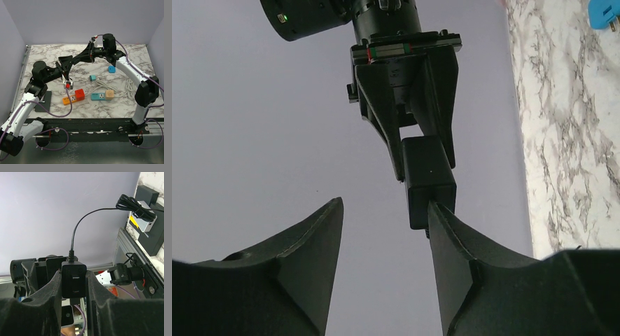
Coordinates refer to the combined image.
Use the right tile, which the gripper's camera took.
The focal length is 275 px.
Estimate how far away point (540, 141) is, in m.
0.601
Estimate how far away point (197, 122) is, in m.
0.626
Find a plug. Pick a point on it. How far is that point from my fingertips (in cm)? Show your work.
Where the fingertips would meet: pixel (386, 205), depth ≈ 14.9 cm
Plug: pixel (430, 178), depth ≈ 14.5 cm
Forward = object depth - fingertip depth = 14.5 - 14.9 = -0.4 cm
Right of the fingertips ≈ 2.4 cm
Down from the fingertips ≈ -1.5 cm
Total distance = √(forward² + right² + down²) = √((-0.4)² + 2.4² + (-1.5)²) = 2.9 cm
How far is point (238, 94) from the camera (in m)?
0.646
